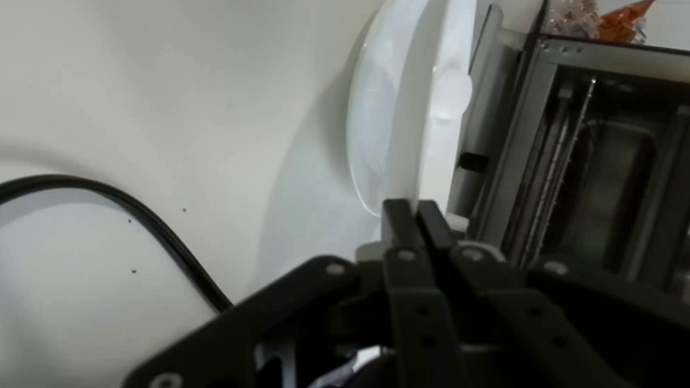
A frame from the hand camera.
Query: Note to self: check how much farther the oven at (640, 59) is from the camera than the spot at pixel (92, 273). Use cm.
Result: 31.9cm
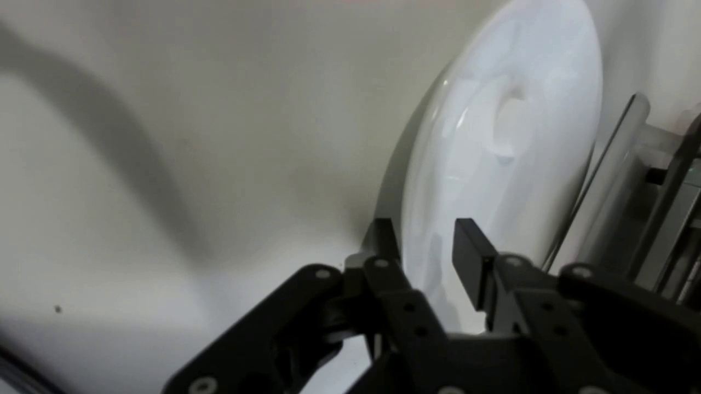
Query: Note to self: check how much farther the plate at (465, 136) is from the camera than the spot at pixel (237, 275). Use cm.
Result: 4.9cm
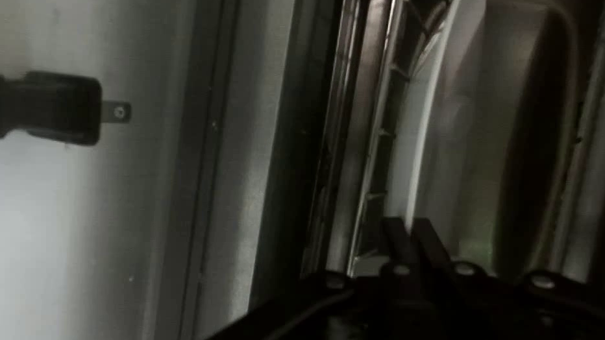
Query: Note to self: check how much farther the spot at pixel (237, 244) is from the camera than the spot at pixel (548, 298). Use cm.
Result: 9.5cm
